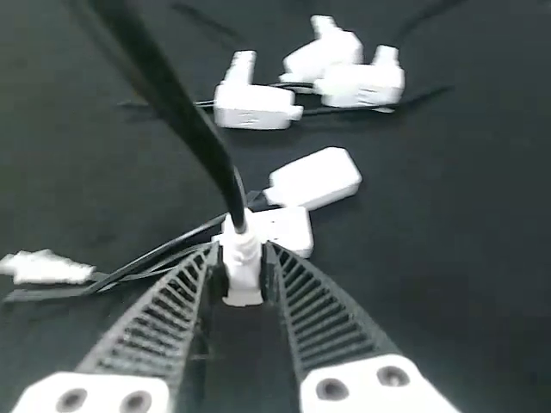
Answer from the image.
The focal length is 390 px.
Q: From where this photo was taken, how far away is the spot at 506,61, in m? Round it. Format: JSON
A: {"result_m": 0.32}
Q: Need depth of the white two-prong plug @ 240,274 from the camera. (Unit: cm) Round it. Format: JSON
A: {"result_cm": 13}
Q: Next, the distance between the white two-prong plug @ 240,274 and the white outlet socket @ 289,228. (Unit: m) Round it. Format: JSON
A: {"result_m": 0.12}
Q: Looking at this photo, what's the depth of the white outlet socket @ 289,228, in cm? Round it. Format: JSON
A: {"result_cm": 24}
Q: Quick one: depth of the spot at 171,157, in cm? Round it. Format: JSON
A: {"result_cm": 29}
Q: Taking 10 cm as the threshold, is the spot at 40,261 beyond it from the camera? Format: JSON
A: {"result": true}
